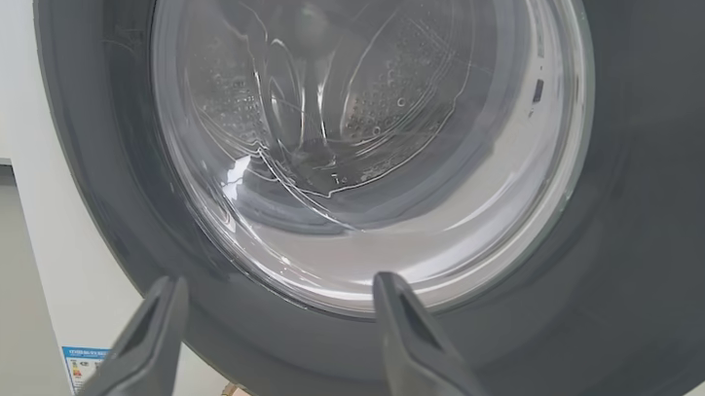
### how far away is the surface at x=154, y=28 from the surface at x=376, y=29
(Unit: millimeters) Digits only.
174

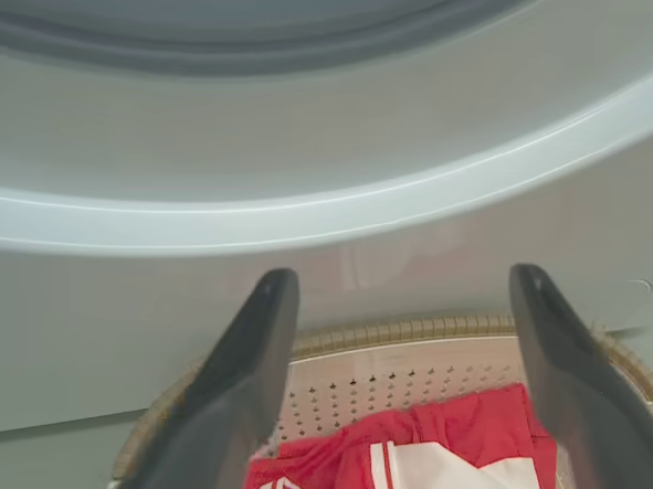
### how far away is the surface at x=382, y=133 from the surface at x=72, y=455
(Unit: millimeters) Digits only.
304

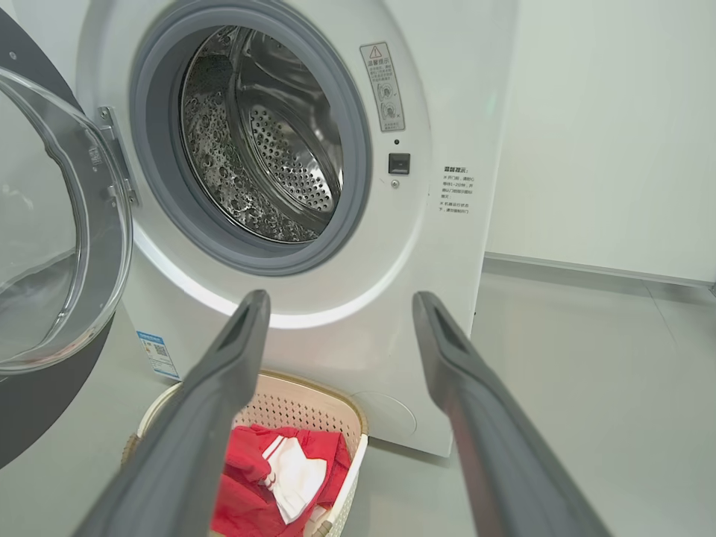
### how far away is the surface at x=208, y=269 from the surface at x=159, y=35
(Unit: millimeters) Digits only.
292

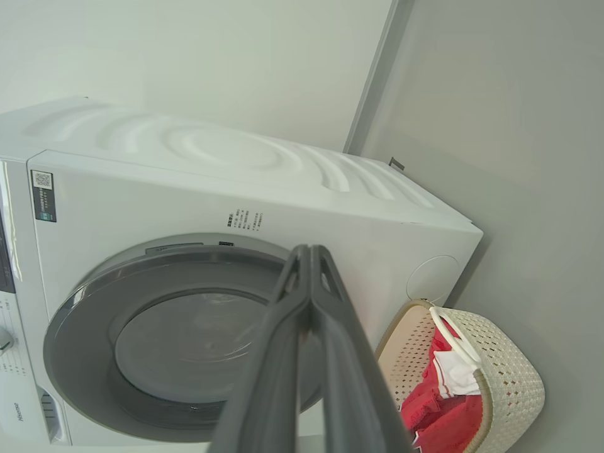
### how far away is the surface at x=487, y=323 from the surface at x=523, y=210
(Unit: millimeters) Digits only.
187

